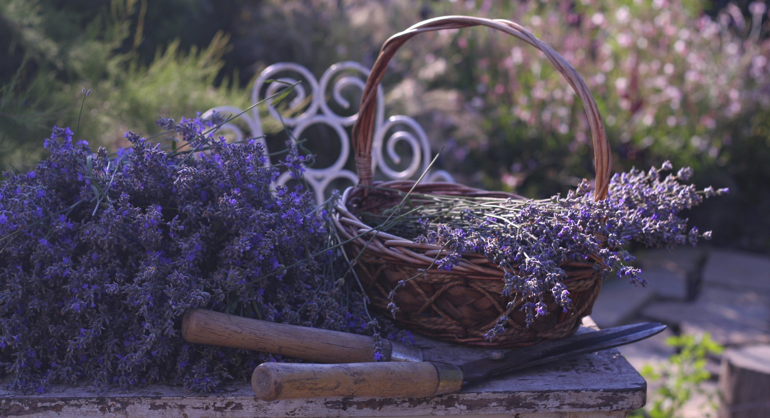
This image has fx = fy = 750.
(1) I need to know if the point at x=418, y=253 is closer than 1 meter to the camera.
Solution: yep
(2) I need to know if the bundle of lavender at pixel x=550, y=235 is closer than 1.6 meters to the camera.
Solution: yep
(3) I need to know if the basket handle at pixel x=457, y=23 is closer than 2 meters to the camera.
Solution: yep
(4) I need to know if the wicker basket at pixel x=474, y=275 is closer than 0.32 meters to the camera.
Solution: nope
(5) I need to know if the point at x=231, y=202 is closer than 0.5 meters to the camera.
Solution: nope
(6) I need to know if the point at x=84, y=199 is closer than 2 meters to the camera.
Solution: yep
